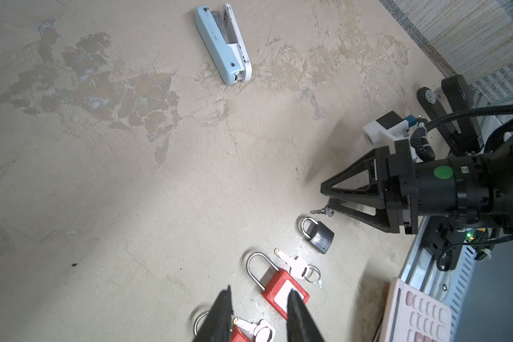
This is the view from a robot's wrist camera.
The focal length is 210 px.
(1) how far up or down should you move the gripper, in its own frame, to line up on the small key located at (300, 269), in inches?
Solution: 5.4 inches down
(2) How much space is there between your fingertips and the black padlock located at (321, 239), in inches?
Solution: Approx. 8.4 inches
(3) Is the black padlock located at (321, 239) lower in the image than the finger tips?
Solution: No
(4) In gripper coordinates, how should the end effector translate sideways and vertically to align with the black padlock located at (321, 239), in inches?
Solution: 3.4 inches right, 4.2 inches down
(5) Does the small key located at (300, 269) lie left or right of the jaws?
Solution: Right
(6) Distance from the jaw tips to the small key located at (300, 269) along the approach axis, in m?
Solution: Approx. 0.142 metres
